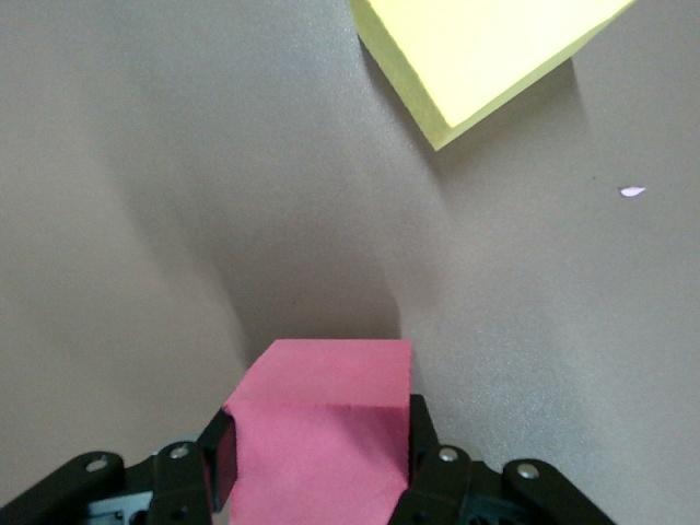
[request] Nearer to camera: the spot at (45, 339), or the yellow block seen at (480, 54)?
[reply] Of the spot at (45, 339) and the yellow block seen at (480, 54), the shallower in depth is the yellow block seen at (480, 54).
